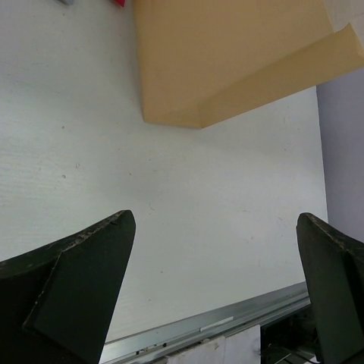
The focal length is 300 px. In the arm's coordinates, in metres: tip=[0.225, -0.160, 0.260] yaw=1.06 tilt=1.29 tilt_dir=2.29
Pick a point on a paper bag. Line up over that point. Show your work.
Paper bag: at (237, 61)
Where the gripper would land: (43, 238)
Offset right in the image: about 0.087 m
Offset up in the image: about 0.166 m
Image right, in the arm's axes = (cos(yaw), sin(yaw)) = (cos(1.06), sin(1.06)) = (0.489, 0.872)
Image up, in the arm's axes = (-sin(yaw), cos(yaw)) = (-0.872, 0.489)
Move = offset right * image right + offset up * image up = 0.087 * (0.489, 0.872) + 0.166 * (-0.872, 0.489) = (-0.102, 0.157) m
Goal = tip + move = (0.225, -0.160) + (-0.102, 0.157) = (0.123, -0.003) m
Length of the move = sqrt((-0.102)^2 + 0.157^2) = 0.187 m
Lined up before the move (within 0.02 m)? 0.187 >= 0.02, so no
